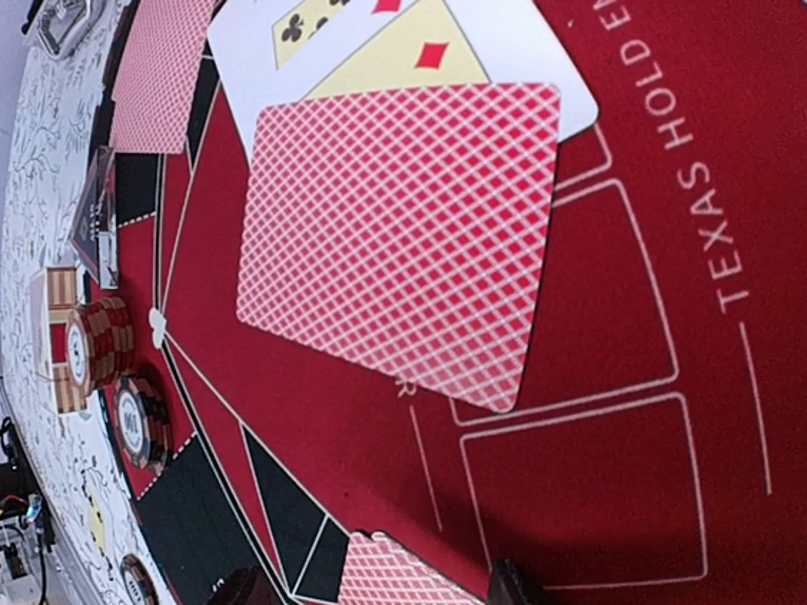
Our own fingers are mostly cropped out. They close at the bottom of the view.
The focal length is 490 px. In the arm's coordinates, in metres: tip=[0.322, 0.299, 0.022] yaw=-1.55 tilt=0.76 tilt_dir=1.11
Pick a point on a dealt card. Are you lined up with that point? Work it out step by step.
Dealt card: pixel (398, 213)
Where the gripper would land if it went straight down: (423, 556)
Gap right in the image ≈ -0.006 m
Gap up in the image ≈ 0.078 m
Image right, in the arm's axes = (cos(yaw), sin(yaw)) = (cos(-1.55), sin(-1.55)) = (0.021, -1.000)
Image up, in the arm's axes = (-sin(yaw), cos(yaw)) = (1.000, 0.021)
Move = gap right × image right + gap up × image up = -0.006 × (0.021, -1.000) + 0.078 × (1.000, 0.021) = (0.078, 0.008) m
New position = tip + move = (0.322, 0.299) + (0.078, 0.008) = (0.400, 0.307) m
Length of the move = √(0.078² + 0.008²) = 0.078 m
Lined up (within 0.02 m)? 0.078 ≥ 0.02, so no
